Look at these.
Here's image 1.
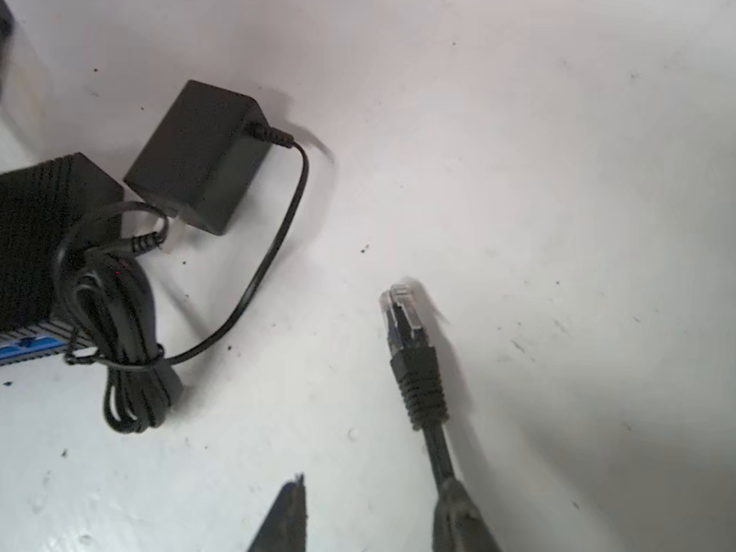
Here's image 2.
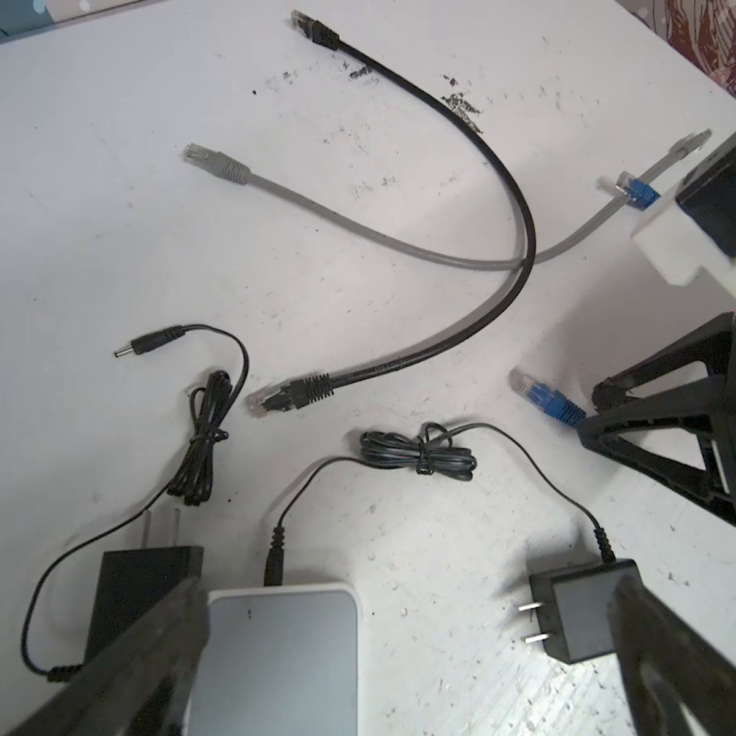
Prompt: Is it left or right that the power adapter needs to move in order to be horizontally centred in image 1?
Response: right

